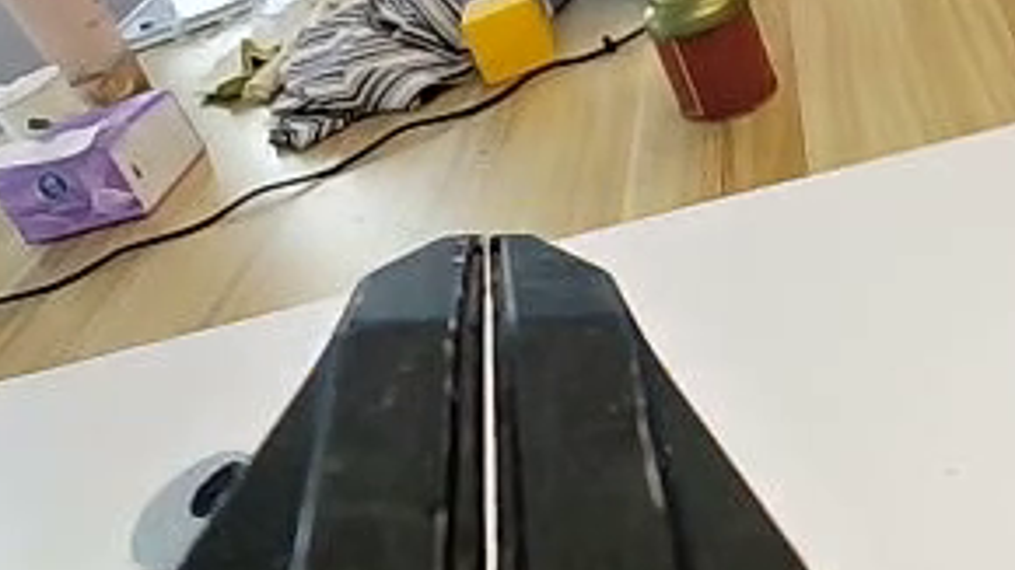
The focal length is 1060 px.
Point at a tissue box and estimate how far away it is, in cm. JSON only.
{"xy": [103, 166], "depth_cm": 76.9}
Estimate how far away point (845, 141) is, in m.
0.476
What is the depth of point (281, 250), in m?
0.636
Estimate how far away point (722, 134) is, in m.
0.528
